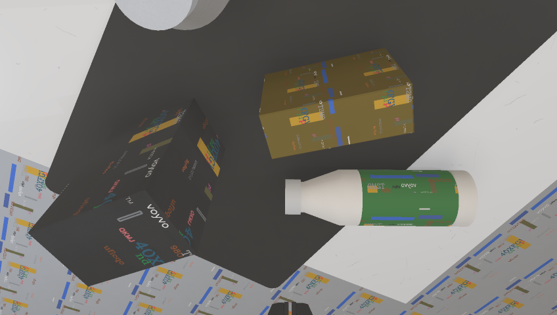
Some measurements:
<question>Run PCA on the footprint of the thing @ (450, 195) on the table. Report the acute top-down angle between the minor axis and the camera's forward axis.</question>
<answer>0 deg</answer>
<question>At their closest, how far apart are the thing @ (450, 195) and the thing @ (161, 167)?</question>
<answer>6 cm</answer>
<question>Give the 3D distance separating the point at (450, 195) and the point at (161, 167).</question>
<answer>22 cm</answer>
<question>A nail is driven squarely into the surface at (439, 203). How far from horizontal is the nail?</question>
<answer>61 deg</answer>
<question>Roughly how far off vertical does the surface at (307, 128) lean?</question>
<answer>90 deg</answer>
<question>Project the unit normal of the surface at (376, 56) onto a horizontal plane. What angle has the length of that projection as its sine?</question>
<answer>90 deg</answer>
